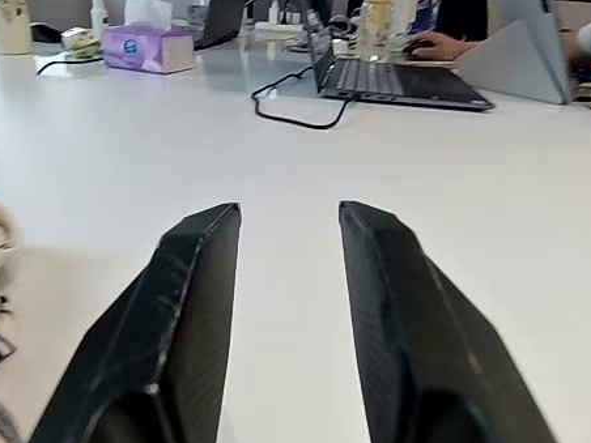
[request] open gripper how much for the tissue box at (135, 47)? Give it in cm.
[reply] ~7 cm
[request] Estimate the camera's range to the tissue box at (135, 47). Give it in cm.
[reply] ~71 cm
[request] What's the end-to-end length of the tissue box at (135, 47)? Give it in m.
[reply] ~0.16 m
